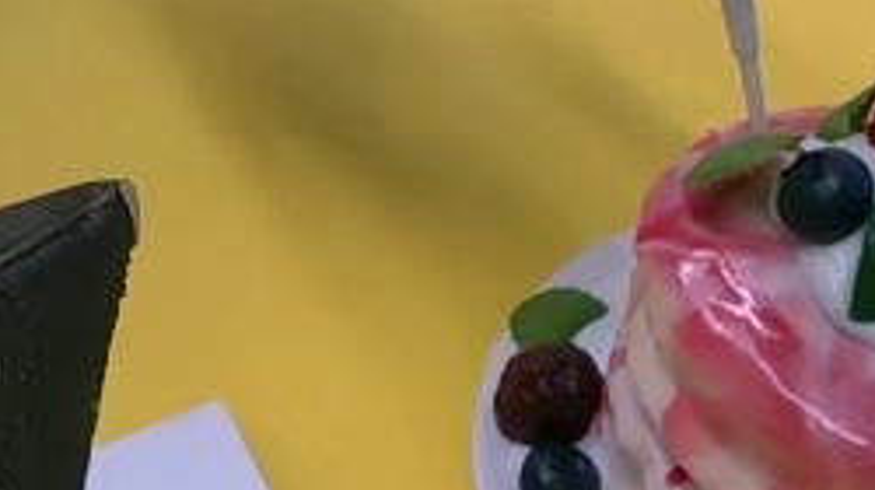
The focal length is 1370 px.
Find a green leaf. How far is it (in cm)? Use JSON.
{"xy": [547, 320], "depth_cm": 26.6}
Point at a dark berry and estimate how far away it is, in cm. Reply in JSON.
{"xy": [827, 190], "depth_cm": 20.5}
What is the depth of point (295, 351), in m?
0.275
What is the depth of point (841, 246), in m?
0.203
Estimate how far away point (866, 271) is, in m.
0.197
